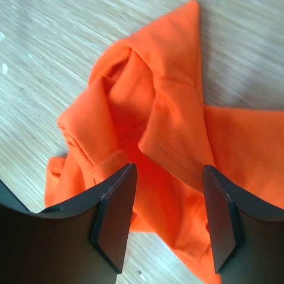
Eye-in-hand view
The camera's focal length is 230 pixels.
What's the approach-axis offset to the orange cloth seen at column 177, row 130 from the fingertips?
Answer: 2.0 centimetres
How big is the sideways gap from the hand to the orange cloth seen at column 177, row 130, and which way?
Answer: 0.6 centimetres right
